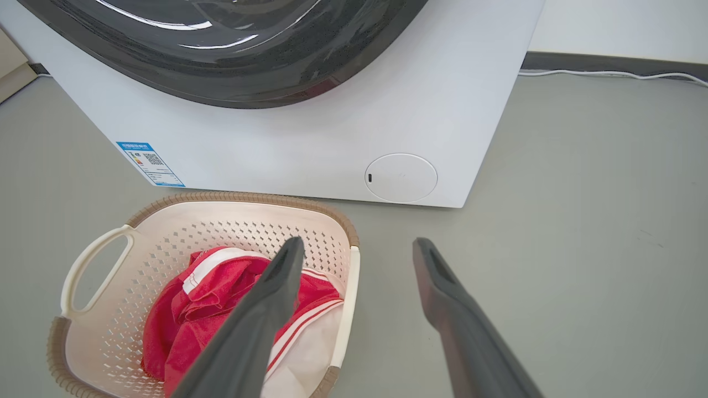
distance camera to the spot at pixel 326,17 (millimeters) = 228
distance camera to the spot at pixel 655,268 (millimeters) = 400
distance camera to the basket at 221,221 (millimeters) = 382
